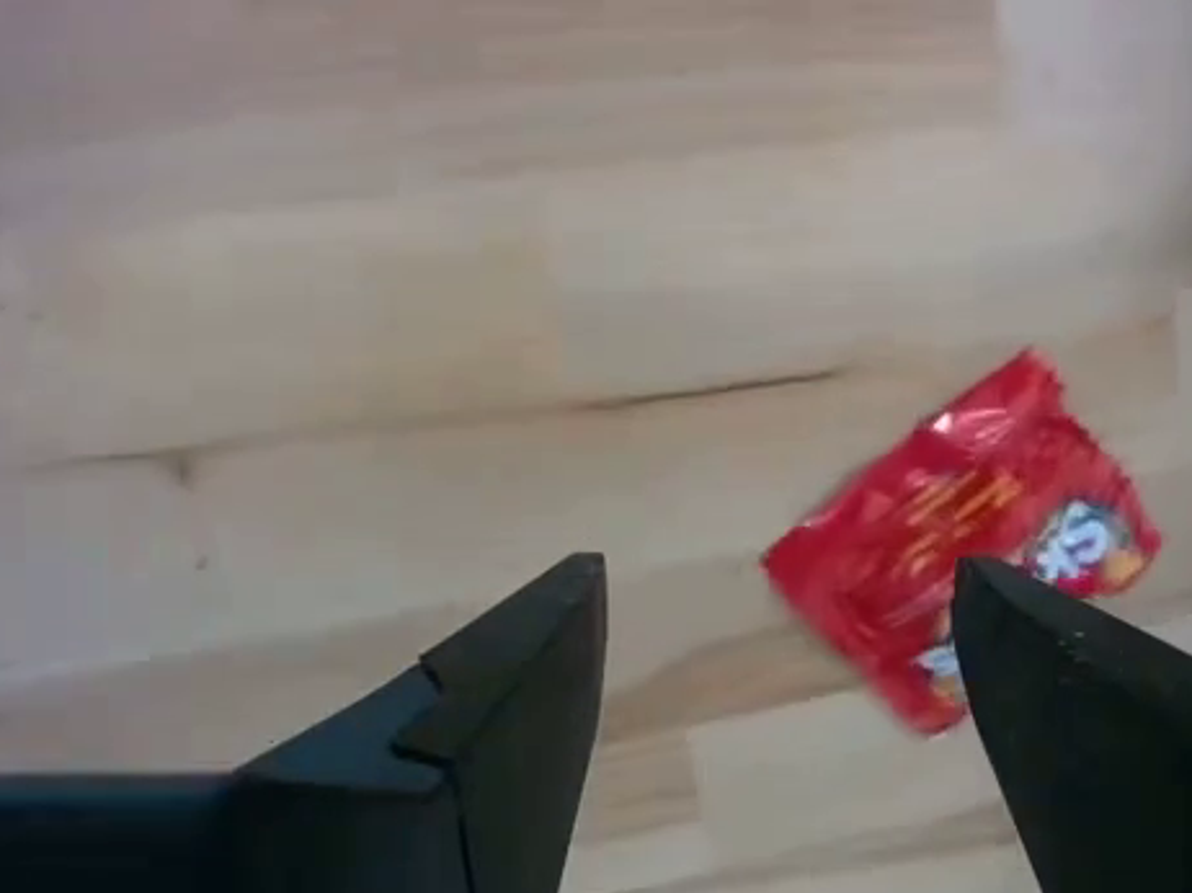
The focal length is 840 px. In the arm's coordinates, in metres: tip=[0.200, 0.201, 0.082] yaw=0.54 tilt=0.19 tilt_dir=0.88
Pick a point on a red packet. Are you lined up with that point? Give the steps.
Red packet: at (961, 538)
Going straight down, the gripper lands at: (698, 431)
Error right in the image ≈ 0.062 m
Error up in the image ≈ -0.025 m
Image right, in the arm's axes = (cos(yaw), sin(yaw)) = (cos(0.54), sin(0.54)) = (0.858, 0.514)
Image up, in the arm's axes = (-sin(yaw), cos(yaw)) = (-0.514, 0.858)
Move = error right × image right + error up × image up = 0.062 × (0.858, 0.514) + (-0.025) × (-0.514, 0.858) = (0.066, 0.010) m
Goal = tip + move = (0.200, 0.201) + (0.066, 0.010) = (0.266, 0.211) m
Length of the move = √(0.066² + 0.010²) = 0.067 m
Lined up (within 0.02 m)? 0.067 ≥ 0.02, so no
